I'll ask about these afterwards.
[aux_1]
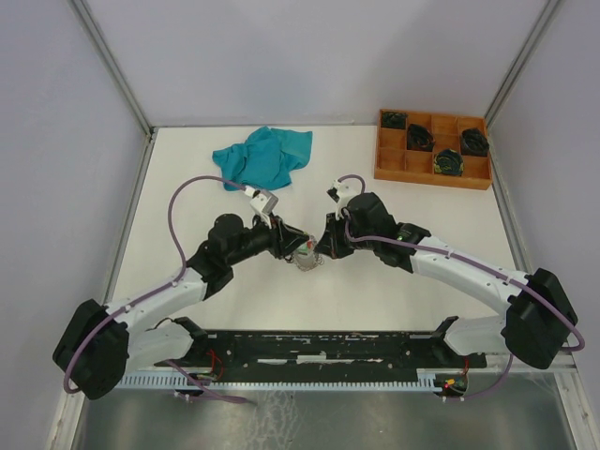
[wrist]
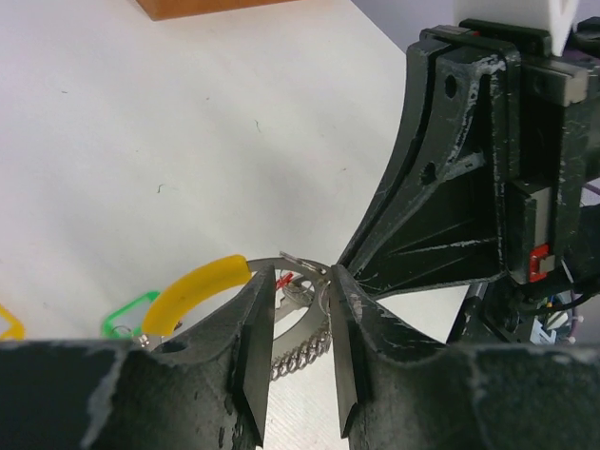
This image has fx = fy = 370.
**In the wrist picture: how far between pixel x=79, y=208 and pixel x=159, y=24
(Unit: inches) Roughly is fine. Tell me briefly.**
~10 inches

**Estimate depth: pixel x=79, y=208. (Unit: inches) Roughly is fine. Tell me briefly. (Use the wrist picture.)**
Pixel x=79, y=208 sits about 11 inches away.

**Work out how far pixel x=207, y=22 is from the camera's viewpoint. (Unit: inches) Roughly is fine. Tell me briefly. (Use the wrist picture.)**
Approximately 18 inches.

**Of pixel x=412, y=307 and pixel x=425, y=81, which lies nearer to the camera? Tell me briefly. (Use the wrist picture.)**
Should be pixel x=425, y=81.

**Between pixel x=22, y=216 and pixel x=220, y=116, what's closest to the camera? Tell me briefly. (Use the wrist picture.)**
Pixel x=22, y=216, it seems.

